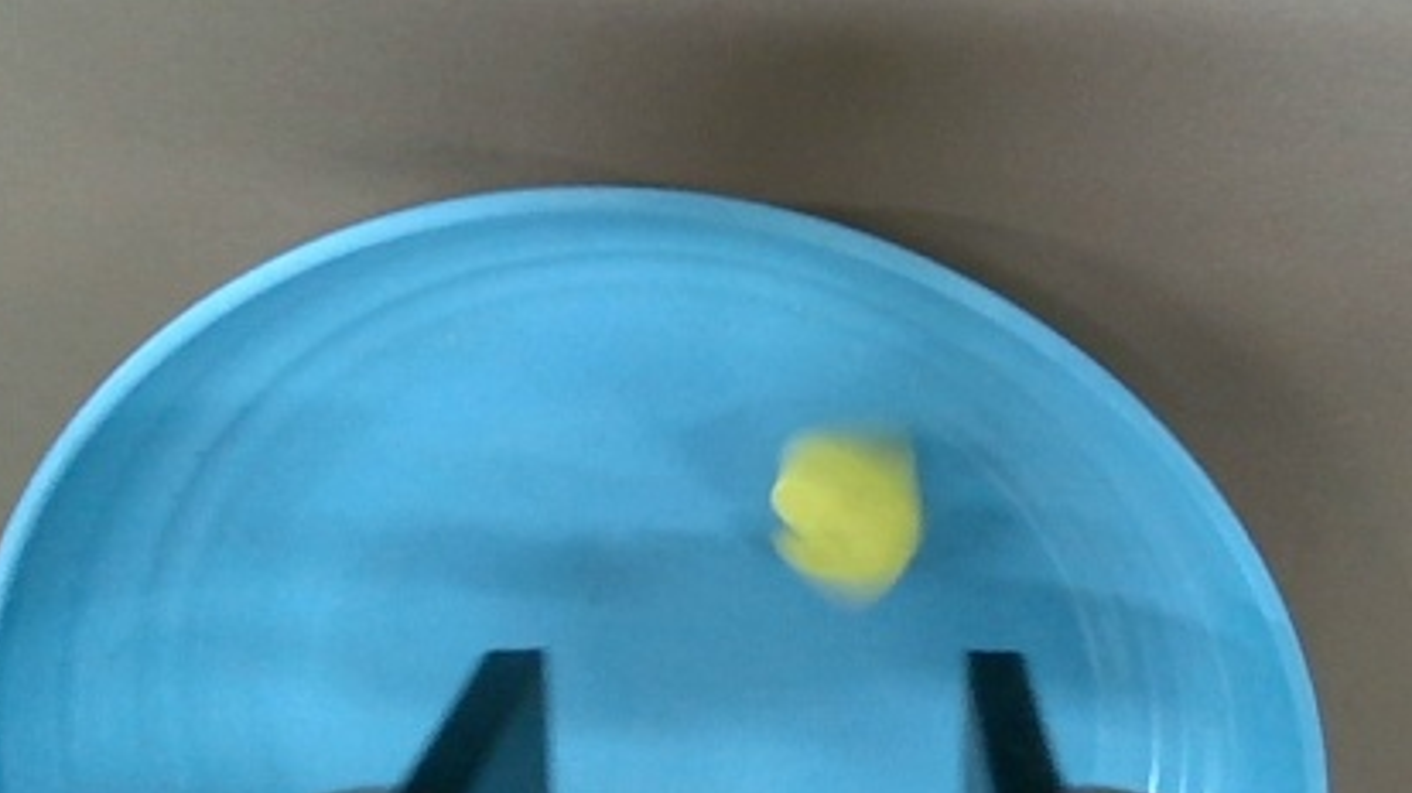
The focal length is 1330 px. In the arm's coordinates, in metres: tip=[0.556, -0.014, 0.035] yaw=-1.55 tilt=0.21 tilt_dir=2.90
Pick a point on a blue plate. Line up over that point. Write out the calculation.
Blue plate: pixel (494, 422)
Going straight down, the gripper lands at: (779, 558)
Error right in the image ≈ -0.042 m
Error up in the image ≈ 0.023 m
Image right, in the arm's axes = (cos(yaw), sin(yaw)) = (cos(-1.55), sin(-1.55)) = (0.021, -1.000)
Image up, in the arm's axes = (-sin(yaw), cos(yaw)) = (1.000, 0.021)
Move = error right * image right + error up * image up = -0.042 * (0.021, -1.000) + 0.023 * (1.000, 0.021) = (0.022, 0.042) m
New position = tip + move = (0.556, -0.014) + (0.022, 0.042) = (0.578, 0.028) m
Length of the move = sqrt(0.022^2 + 0.042^2) = 0.047 m
Lined up before the move (within 0.02 m)? 0.047 >= 0.02, so no
